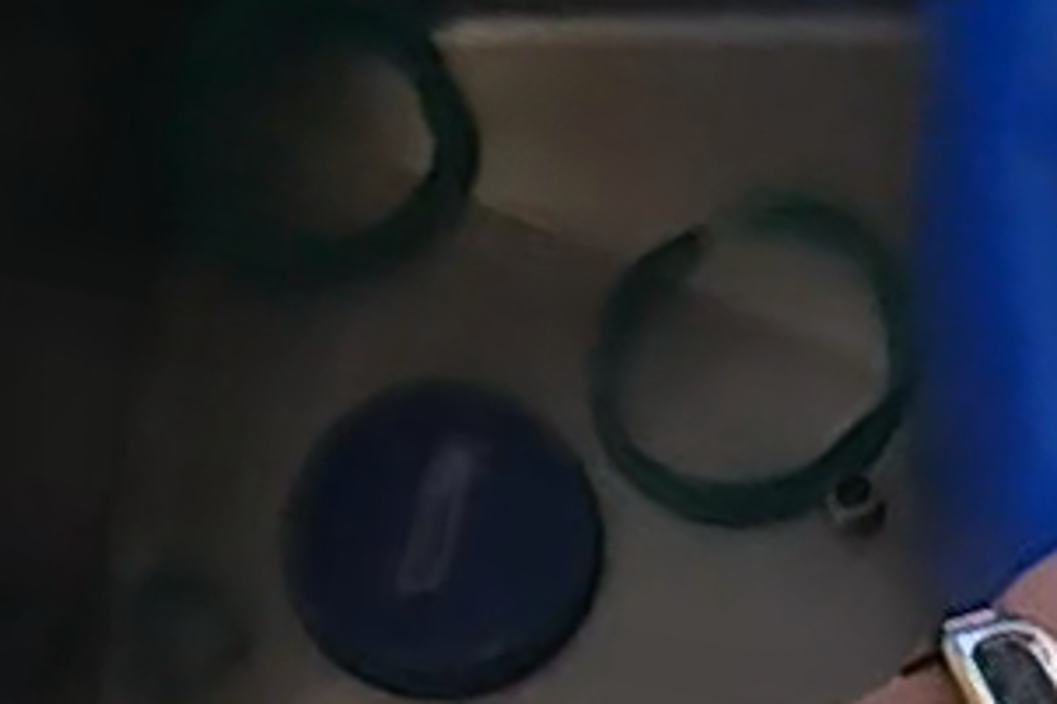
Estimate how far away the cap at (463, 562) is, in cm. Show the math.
Endpoints: (445, 381), (445, 703)
Physical size ~ 12.8 cm
Size in the image = 703 - 381 = 322 px
Focal length ~ 2440 px
Distance from the camera = focal length * physical size / size in the image = 2440 * 12.8 / 322 = 97.0 cm
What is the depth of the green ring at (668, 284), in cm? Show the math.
Endpoints: (752, 196), (752, 532)
Physical size ~ 13.5 cm
Size in the image = 532 - 196 = 336 px
Distance from the camera = focal length * physical size / size in the image = 2440 * 13.5 / 336 = 98.0 cm
